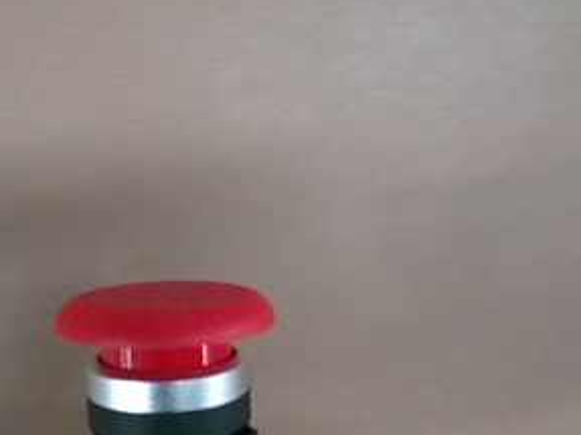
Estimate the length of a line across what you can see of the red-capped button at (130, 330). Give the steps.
Actual span ≈ 3.6 cm
Edges: (57, 330), (264, 330)
Span in pixels = 264 - 57 = 207 px
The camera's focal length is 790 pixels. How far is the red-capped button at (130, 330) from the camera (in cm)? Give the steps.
Distance = focal length · actual span / span in pixels = 790 · 3.6 / 207 = 13.7 cm
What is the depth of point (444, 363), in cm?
25.5
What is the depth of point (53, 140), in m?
0.241
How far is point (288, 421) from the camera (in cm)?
25.9
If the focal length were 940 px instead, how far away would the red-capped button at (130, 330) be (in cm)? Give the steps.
Distance = focal length · actual span / span in pixels = 940 · 3.6 / 207 = 16.3 cm
